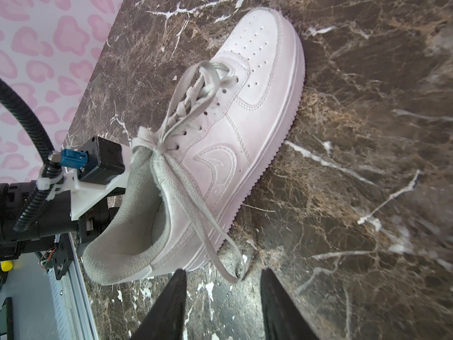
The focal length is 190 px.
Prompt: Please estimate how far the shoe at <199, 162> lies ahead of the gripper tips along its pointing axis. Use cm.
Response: approximately 8.5 cm

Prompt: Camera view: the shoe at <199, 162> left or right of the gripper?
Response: left

